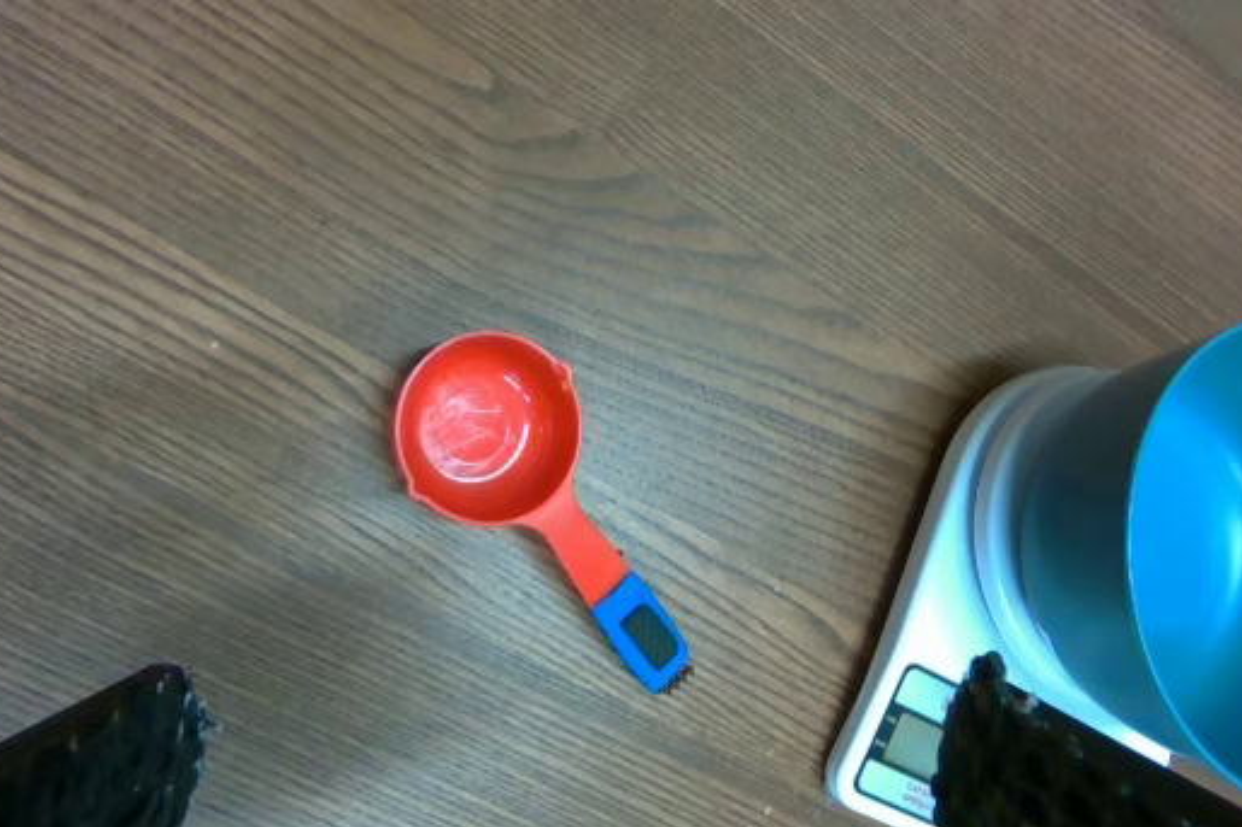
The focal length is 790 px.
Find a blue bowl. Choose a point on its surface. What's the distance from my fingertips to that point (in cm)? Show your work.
Where the fingertips would meet: pixel (575, 713), depth ≈ 9.5 cm
Blue bowl: pixel (1190, 481), depth ≈ 33.2 cm
Ahead = object depth - fingertip depth = 33.2 - 9.5 = 23.7 cm
Right of the fingertips ≈ 26.1 cm
Down from the fingertips ≈ -1.4 cm
Straight-line distance = √(ahead² + right² + down²) = √(23.7² + 26.1² + (-1.4)²) = 35.3 cm
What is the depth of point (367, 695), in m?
0.270
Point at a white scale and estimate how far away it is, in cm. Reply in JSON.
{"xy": [958, 618], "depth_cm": 31.6}
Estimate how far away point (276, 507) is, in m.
0.267
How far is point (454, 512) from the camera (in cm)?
26.6
